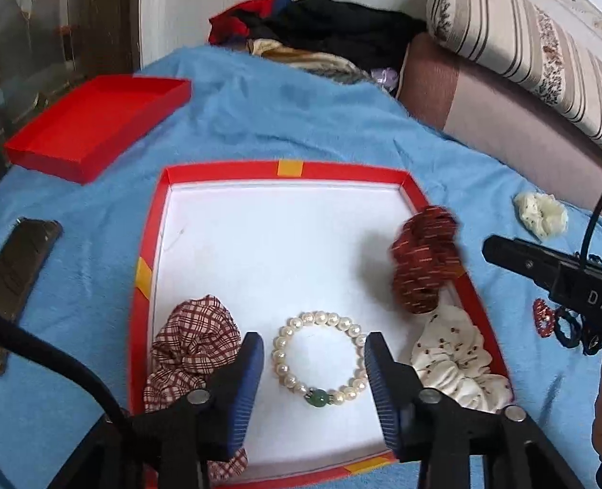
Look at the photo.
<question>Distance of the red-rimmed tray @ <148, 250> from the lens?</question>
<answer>roughly 0.202 meters</answer>
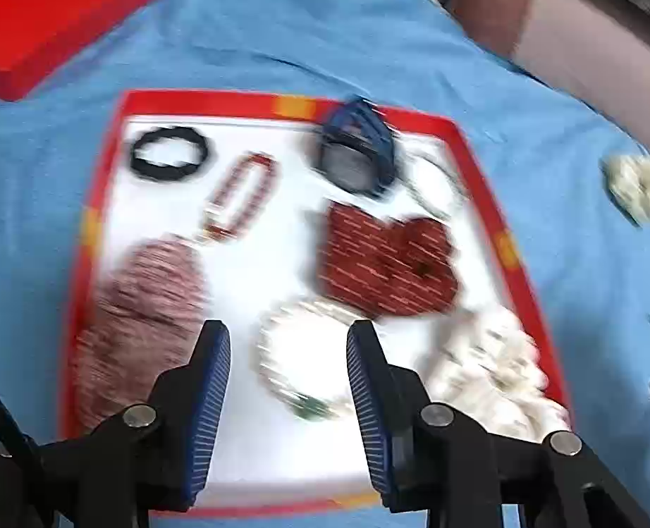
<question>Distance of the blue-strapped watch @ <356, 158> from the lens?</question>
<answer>roughly 0.273 meters</answer>
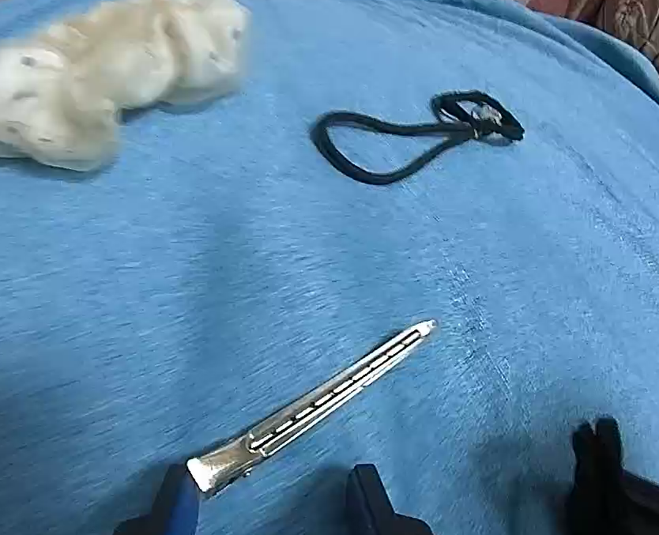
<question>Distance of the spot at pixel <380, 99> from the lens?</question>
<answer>roughly 0.248 meters</answer>
